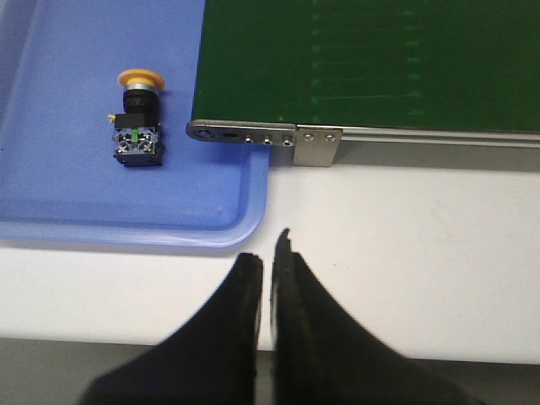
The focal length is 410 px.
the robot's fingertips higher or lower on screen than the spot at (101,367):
higher
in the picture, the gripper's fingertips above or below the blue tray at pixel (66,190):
below
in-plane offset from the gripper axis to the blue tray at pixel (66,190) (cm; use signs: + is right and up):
(-16.5, -5.3)
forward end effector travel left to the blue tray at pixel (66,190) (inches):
9.0
